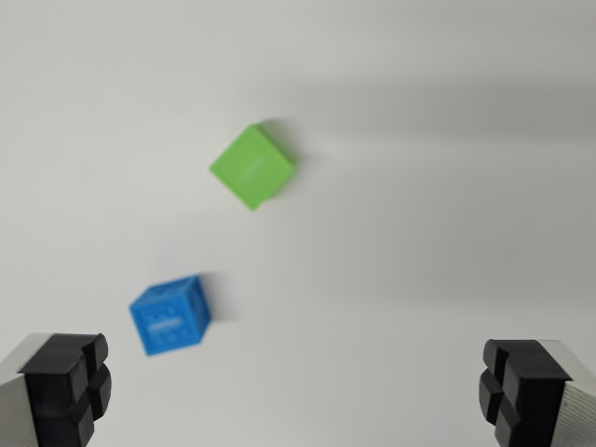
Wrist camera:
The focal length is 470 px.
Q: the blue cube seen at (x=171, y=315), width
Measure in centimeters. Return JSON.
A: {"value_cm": 7.4}
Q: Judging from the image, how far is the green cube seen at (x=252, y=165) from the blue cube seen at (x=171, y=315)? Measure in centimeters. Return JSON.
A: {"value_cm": 16.0}
